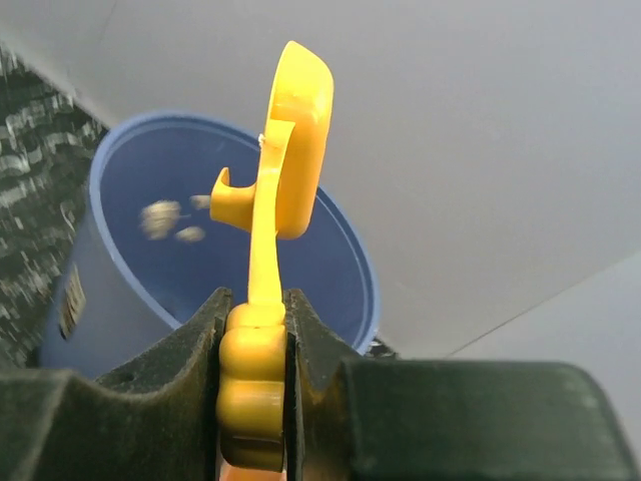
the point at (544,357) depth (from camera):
25in
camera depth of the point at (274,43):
24in
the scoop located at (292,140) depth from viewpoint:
8in
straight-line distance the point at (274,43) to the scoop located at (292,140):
18in
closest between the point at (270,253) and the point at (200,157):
The point at (270,253)
